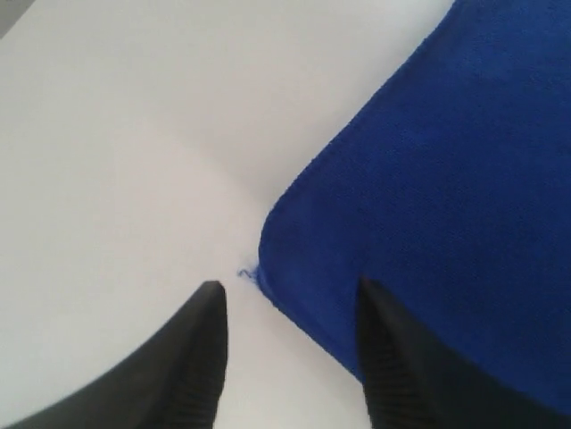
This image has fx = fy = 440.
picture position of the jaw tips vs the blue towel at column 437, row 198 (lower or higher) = lower
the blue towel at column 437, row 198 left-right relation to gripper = right
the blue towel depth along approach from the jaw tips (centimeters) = 8
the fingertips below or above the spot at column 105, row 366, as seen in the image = above
